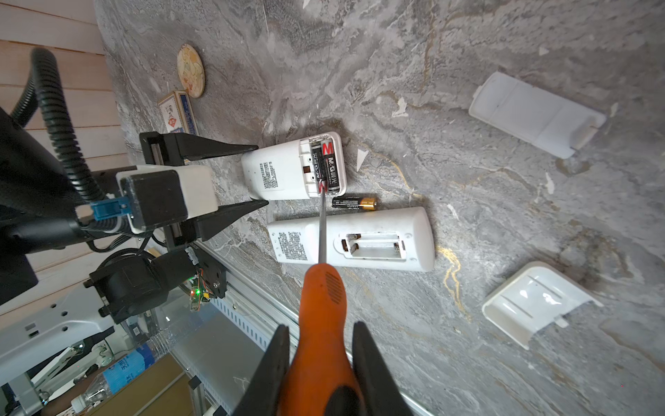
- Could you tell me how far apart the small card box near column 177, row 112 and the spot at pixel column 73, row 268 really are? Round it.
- About 54 cm
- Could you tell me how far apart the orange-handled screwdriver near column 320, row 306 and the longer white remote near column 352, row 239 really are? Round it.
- About 14 cm
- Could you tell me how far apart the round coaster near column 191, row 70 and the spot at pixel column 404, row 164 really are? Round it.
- About 29 cm
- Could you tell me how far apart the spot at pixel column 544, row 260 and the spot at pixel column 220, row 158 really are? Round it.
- About 35 cm
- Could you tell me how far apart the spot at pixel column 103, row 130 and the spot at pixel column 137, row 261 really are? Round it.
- About 36 cm
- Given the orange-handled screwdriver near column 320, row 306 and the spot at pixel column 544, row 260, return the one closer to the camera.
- The orange-handled screwdriver near column 320, row 306
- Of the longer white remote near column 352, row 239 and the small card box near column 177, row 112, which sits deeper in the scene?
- The small card box
